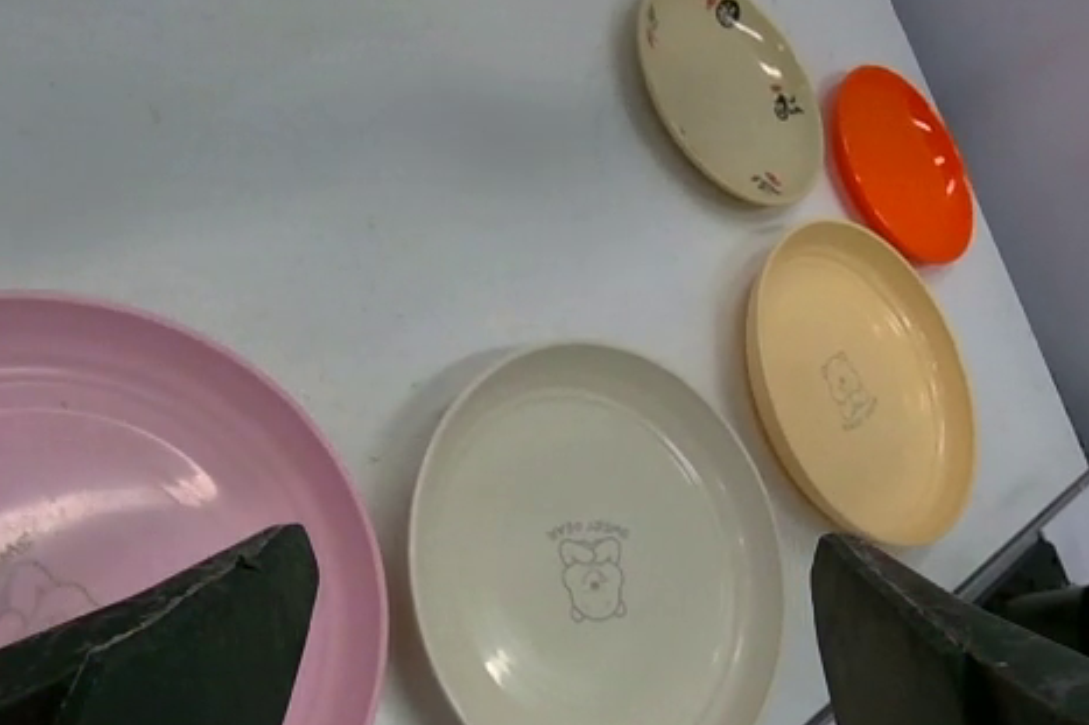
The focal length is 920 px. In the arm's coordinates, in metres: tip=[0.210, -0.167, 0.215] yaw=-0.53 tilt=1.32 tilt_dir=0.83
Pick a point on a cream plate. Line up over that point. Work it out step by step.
Cream plate: at (595, 548)
Where the gripper would land: (198, 668)
Error right in the picture ≈ 0.158 m
Error up in the picture ≈ 0.064 m
Picture right, in the arm's axes = (cos(yaw), sin(yaw)) = (cos(-0.53), sin(-0.53)) = (0.863, -0.506)
Picture up, in the arm's axes = (-sin(yaw), cos(yaw)) = (0.506, 0.863)
Move = error right * picture right + error up * picture up = 0.158 * (0.863, -0.506) + 0.064 * (0.506, 0.863) = (0.169, -0.025) m
Goal = tip + move = (0.210, -0.167) + (0.169, -0.025) = (0.379, -0.192) m
Length of the move = sqrt(0.169^2 + (-0.025)^2) = 0.171 m
Lined up before the move (within 0.02 m)? 0.171 >= 0.02, so no
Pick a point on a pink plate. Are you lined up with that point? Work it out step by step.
Pink plate: at (66, 448)
Where the gripper would land: (198, 668)
Error right in the picture ≈ -0.051 m
Error up in the picture ≈ 0.064 m
Picture right, in the arm's axes = (cos(yaw), sin(yaw)) = (cos(-0.53), sin(-0.53)) = (0.863, -0.506)
Picture up, in the arm's axes = (-sin(yaw), cos(yaw)) = (0.506, 0.863)
Move = error right * picture right + error up * picture up = -0.051 * (0.863, -0.506) + 0.064 * (0.506, 0.863) = (-0.012, 0.081) m
Goal = tip + move = (0.210, -0.167) + (-0.012, 0.081) = (0.198, -0.086) m
Length of the move = sqrt((-0.012)^2 + 0.081^2) = 0.082 m
Lined up (within 0.02 m)? 0.082 >= 0.02, so no
